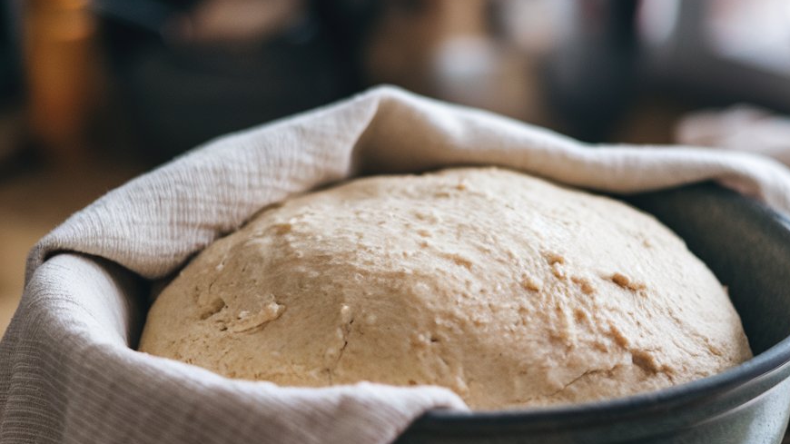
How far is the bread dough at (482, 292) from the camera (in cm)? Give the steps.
Edges: (172, 280), (749, 357)
Physical size ~ 25.8 cm
Size in pixels = sqrt((749 - 172)**2 + (357 - 280)**2) = 582 px
Focal length ~ 1140 px
Distance from the camera = focal length * physical size / size in pixels = 1140 * 25.8 / 582 = 50.5 cm
